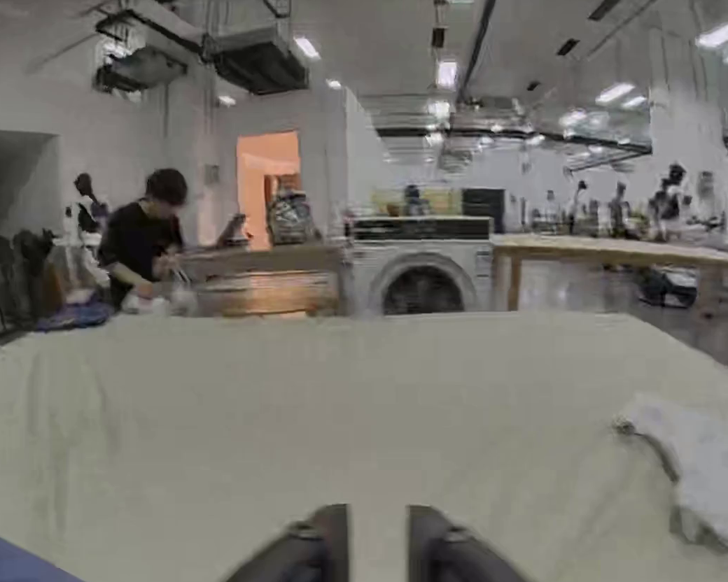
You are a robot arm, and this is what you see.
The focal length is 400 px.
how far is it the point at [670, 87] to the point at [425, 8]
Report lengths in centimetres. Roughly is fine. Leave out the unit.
482
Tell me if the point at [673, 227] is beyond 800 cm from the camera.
No
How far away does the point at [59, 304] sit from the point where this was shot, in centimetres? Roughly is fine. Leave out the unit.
408
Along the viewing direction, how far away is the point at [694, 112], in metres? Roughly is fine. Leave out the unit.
4.58
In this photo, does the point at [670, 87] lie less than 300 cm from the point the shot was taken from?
No
